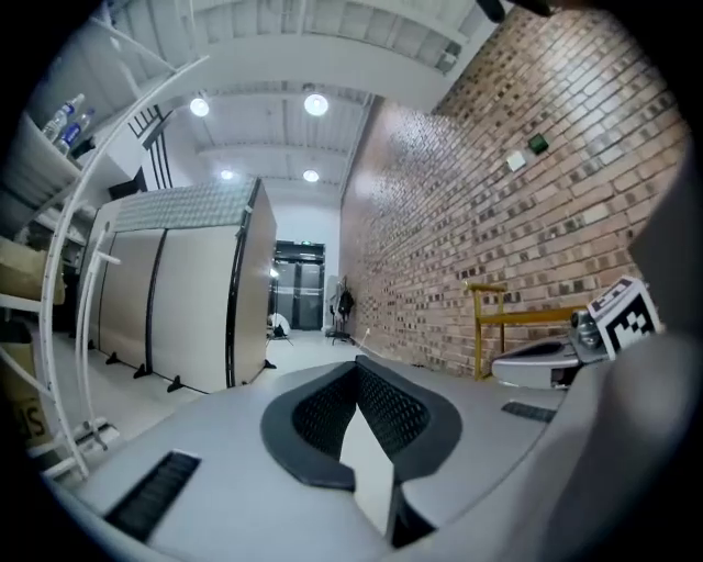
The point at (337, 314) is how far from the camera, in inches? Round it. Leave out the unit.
133
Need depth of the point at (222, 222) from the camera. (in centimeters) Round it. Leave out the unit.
108
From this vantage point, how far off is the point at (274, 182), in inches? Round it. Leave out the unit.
229
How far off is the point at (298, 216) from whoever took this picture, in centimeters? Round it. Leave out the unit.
587
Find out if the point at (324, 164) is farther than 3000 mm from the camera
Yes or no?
yes
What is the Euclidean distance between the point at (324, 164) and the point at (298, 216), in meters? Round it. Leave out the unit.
2.16
